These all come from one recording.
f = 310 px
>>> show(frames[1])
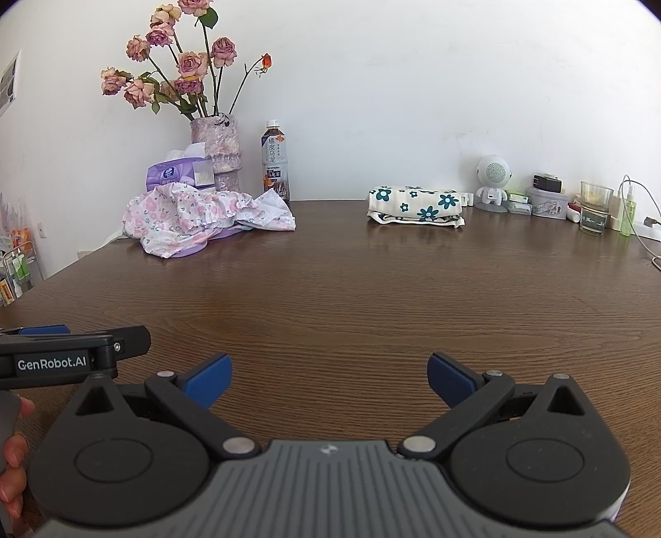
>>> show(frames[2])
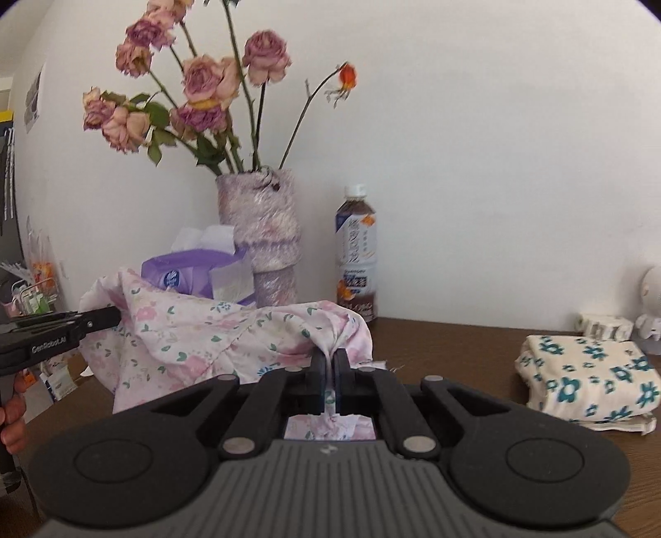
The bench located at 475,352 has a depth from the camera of 36.3 centimeters.
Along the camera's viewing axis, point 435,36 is 33.8 centimeters out.
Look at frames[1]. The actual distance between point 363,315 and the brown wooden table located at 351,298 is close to 3.2 centimeters.
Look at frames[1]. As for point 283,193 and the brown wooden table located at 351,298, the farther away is point 283,193.
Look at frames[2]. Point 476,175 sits 39.4 centimeters from the camera.
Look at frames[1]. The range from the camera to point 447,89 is 60.1 centimeters.
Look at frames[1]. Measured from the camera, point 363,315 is 26.1 centimeters away.
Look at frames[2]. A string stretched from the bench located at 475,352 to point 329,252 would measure 28.3 centimeters.
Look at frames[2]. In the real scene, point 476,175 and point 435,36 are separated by 23.0 centimeters, point to point.
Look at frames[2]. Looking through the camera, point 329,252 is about 51.8 centimeters away.
